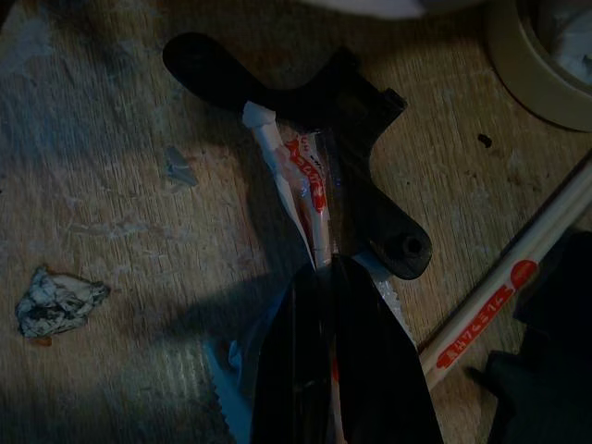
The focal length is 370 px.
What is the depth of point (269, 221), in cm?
14.8
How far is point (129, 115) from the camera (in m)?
0.148
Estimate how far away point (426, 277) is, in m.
0.150
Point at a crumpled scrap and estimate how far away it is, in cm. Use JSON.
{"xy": [55, 300], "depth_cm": 13.5}
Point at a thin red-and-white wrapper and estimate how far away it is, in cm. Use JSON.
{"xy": [298, 180], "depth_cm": 10.1}
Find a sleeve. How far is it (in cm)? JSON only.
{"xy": [499, 296], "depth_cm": 14.8}
